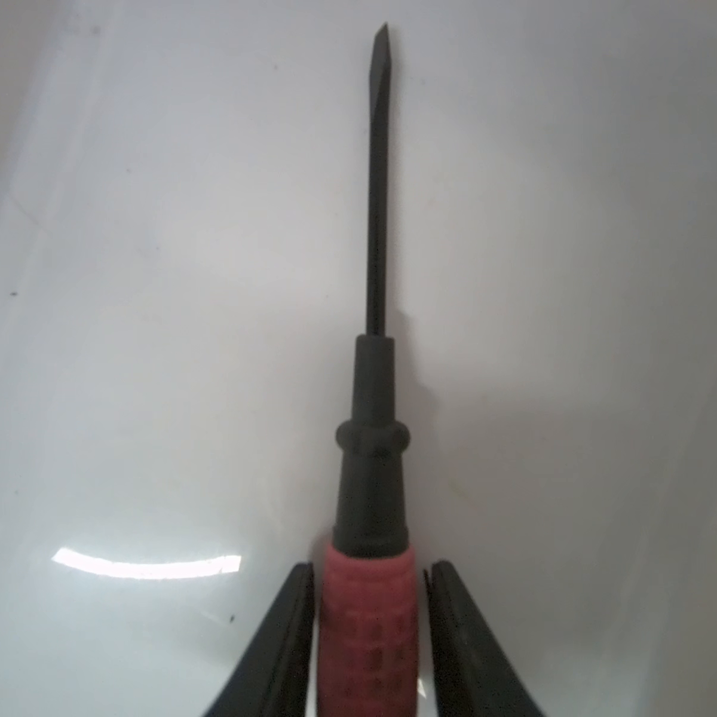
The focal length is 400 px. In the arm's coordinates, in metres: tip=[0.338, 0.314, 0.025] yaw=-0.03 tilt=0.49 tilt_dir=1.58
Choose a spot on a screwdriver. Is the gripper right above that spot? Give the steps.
Screwdriver: at (367, 608)
Spot straight below the gripper: (368, 583)
Gap right in the picture ≈ 0.001 m
Gap up in the picture ≈ 0.004 m
Picture right, in the arm's axes = (cos(yaw), sin(yaw)) = (cos(-0.03), sin(-0.03)) = (1.000, -0.030)
Picture up, in the arm's axes = (-sin(yaw), cos(yaw)) = (0.030, 1.000)
Move = gap right · picture right + gap up · picture up = 0.001 · (1.000, -0.030) + 0.004 · (0.030, 1.000) = (0.001, 0.004) m
New position = tip + move = (0.338, 0.314) + (0.001, 0.004) = (0.339, 0.318) m
Length of the move = √(0.001² + 0.004²) = 0.004 m
Lined up (within 0.02 m)? 0.004 < 0.02, so yes
